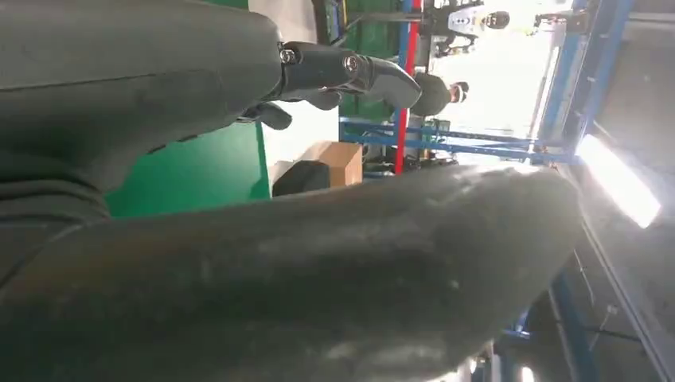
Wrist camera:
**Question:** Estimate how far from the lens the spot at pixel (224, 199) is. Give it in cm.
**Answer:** 73.1 cm

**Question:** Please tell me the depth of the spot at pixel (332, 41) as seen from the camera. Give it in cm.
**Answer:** 111.1 cm

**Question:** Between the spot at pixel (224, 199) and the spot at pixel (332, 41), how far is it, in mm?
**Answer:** 672 mm

